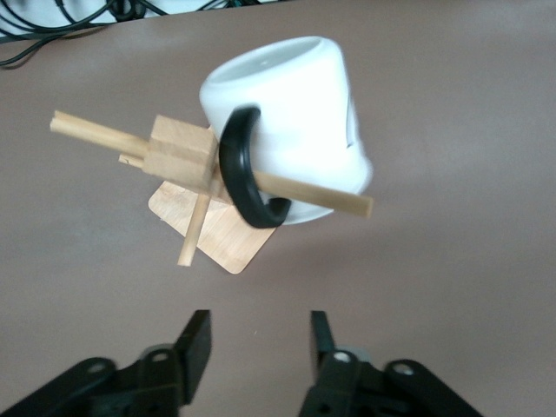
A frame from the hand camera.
**Question:** how far point (158, 208) from point (162, 78)
[millimetres]
**Answer:** Approx. 181 millimeters.

**Question:** Identify the one closer to the camera: point (29, 400) or point (158, 208).
**Answer:** Point (29, 400).

**Question:** Can you tell me whether point (522, 19) or point (248, 113) is closer to the camera?
**Answer:** Point (248, 113).

**Question:** How much distance separates the camera from point (162, 78) (millimetres)?
**Answer:** Approx. 467 millimeters.

